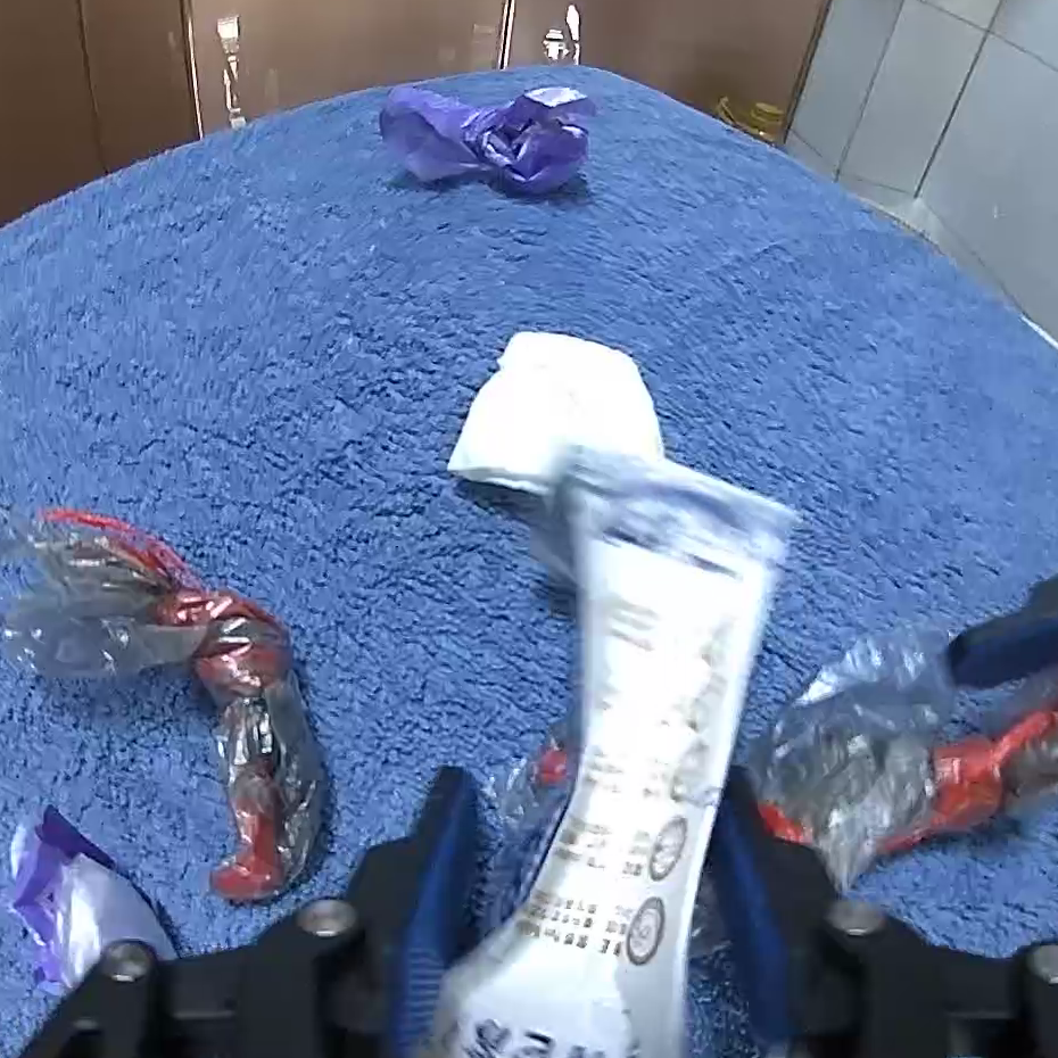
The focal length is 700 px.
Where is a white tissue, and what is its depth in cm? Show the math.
Location: (561, 391)
Edge pixels: (474, 398), (660, 436)
Size in pixels = √((660 − 474)² + (436 − 398)²) = 190 px
Physical size ≈ 5.3 cm
Depth = focal length × physical size ÷ size in pixels = 700 × 5.3 ÷ 190 = 19.5 cm
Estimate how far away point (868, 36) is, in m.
0.65
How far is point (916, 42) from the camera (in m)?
0.61
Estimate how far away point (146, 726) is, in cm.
13.8
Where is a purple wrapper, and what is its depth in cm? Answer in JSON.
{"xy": [530, 146], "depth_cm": 26.2}
